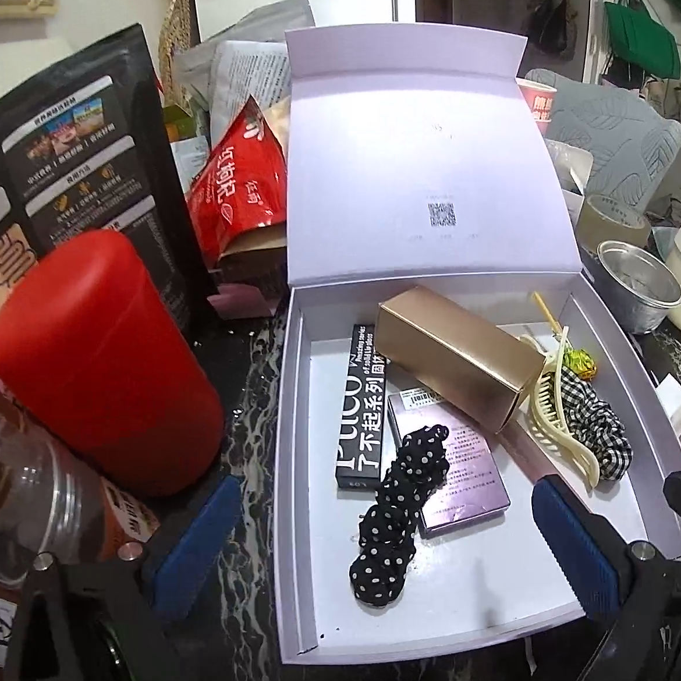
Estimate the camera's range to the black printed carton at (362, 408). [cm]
21.3 cm
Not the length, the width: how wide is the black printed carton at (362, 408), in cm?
2.4 cm
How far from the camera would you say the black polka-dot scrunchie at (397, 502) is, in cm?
16.8 cm
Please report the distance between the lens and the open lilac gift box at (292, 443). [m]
0.184 m
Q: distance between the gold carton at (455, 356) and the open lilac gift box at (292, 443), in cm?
10.0 cm
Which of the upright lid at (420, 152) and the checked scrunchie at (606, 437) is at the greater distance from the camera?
the upright lid
